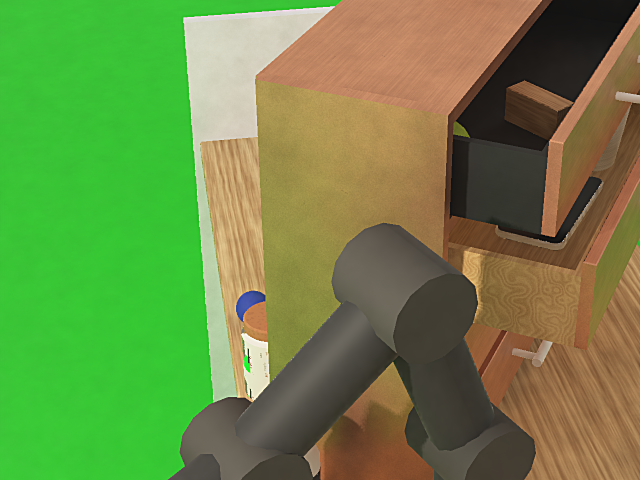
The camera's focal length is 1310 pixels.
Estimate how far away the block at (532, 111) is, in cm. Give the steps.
Real size ≈ 4.1 cm
Edges: (525, 129), (542, 89)
Size in the image = √((542 - 525)² + (129 - 89)²) = 43 px
Distance from the camera = focal length × real size / size in the image = 1310 × 4.1 / 43 = 124.9 cm
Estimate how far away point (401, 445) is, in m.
1.286
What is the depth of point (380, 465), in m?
1.312
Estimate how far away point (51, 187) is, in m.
3.269
